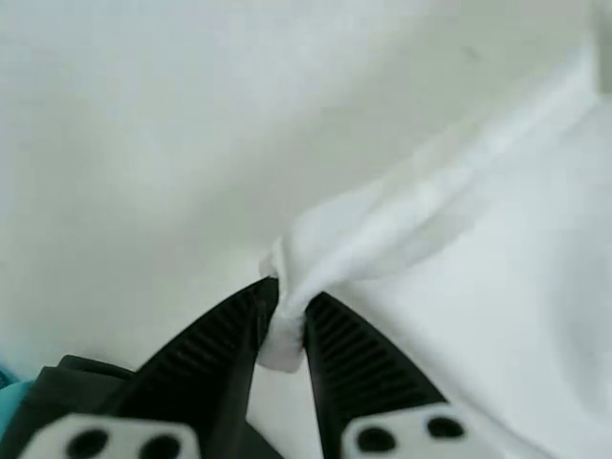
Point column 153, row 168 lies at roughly 8.3 inches from the camera.
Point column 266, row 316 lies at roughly 4.9 inches from the camera.
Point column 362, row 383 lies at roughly 3.6 inches from the camera.
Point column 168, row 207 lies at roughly 8.4 inches from the camera.
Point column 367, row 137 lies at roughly 7.5 inches from the camera.
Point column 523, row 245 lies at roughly 6.7 inches from the camera.
